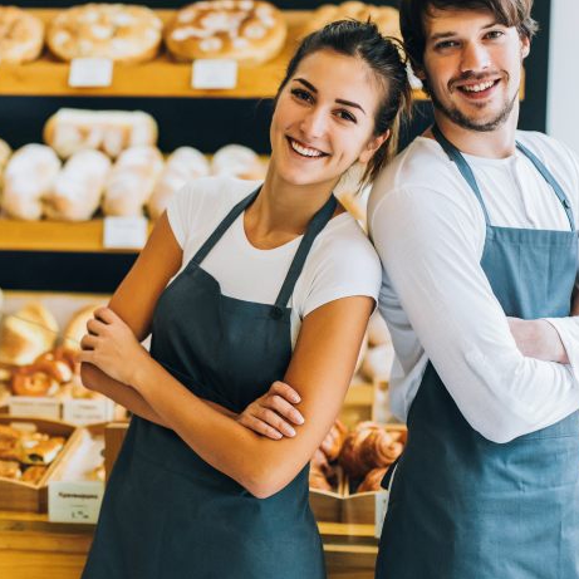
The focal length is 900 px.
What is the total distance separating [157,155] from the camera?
9.76 ft

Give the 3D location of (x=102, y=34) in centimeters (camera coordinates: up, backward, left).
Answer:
(81, -282, 59)

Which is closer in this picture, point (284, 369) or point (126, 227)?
point (284, 369)

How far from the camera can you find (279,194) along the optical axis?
150 cm

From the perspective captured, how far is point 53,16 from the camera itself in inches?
121

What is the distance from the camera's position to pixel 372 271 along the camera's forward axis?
1411 millimetres

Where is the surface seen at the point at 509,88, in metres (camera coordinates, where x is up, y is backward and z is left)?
(0.32, -1.45, -0.35)

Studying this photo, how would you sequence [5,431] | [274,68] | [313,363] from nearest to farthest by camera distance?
[313,363] → [5,431] → [274,68]

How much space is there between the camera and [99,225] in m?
2.72

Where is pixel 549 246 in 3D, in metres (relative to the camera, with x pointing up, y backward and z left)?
(0.07, -1.46, -0.42)

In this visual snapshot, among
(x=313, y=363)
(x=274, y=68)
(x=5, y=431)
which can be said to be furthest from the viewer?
(x=274, y=68)

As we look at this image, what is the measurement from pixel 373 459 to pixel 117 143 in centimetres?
157

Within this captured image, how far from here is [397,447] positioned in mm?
1971

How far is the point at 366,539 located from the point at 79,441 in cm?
71

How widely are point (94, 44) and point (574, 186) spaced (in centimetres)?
178

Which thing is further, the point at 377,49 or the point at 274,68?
the point at 274,68

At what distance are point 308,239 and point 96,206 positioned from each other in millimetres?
1521

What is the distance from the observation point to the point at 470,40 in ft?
4.71

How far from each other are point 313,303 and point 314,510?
618mm

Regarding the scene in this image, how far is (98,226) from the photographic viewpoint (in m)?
2.72

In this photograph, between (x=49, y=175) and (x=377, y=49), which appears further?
(x=49, y=175)

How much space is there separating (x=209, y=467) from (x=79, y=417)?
2.74 ft

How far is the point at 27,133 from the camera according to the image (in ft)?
10.8
